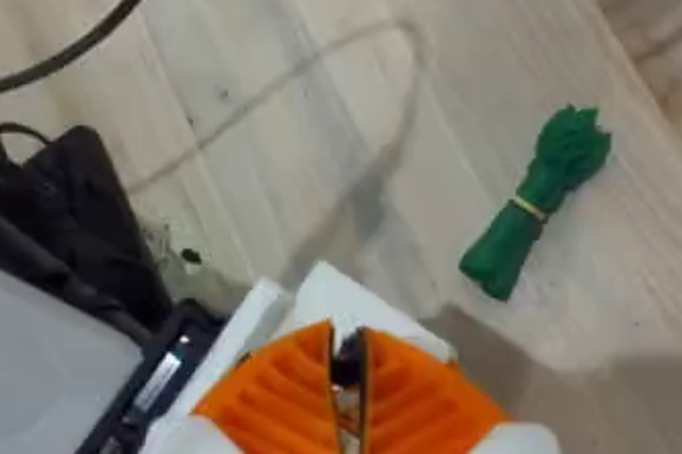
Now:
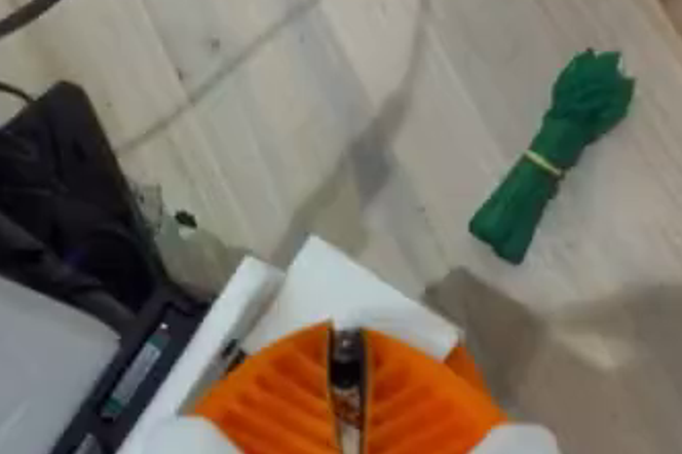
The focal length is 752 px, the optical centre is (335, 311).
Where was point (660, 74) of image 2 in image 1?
[634, 129]
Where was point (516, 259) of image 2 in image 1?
[503, 296]
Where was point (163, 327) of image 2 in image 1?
[183, 340]
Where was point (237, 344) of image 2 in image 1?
[248, 354]
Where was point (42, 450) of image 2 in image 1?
[68, 452]
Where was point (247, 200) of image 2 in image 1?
[251, 238]
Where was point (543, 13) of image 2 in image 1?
[528, 72]
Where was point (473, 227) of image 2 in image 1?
[463, 264]
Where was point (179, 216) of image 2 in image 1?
[185, 253]
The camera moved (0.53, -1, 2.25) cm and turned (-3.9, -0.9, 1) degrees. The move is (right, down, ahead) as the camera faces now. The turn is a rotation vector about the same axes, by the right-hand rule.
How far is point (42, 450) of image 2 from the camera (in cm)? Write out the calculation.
In image 1: (68, 452)
Lens distortion: small
Without the rotation = (68, 452) rotated by (3.9, 0.9, -1) degrees = (86, 403)
Parallax in y = 403 - 450 = -47 px
Pixels from centre = 403 - 311 = 92 px
Depth = (focal length * move down - pixels from centre * move ahead) / parallax = (752 * (-1) - 92 * 2.25) / (-47) = (-752 - 207) / (-47) = -959 / (-47) = 20.4 cm
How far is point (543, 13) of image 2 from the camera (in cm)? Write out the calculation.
In image 1: (528, 72)
Lens distortion: small
Without the rotation = (528, 72) rotated by (3.9, 0.9, -1) degrees = (541, 10)
Parallax in y = 10 - 13 = -3 px, too small to triangulate
Estimated depth: about 35.6 cm
